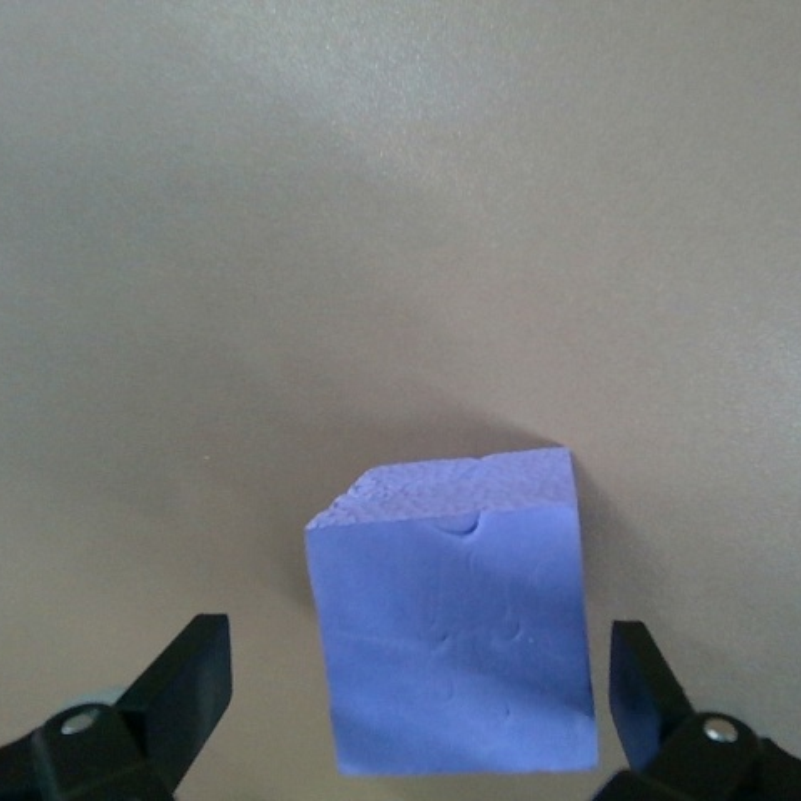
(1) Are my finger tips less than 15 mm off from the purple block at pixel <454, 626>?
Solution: nope
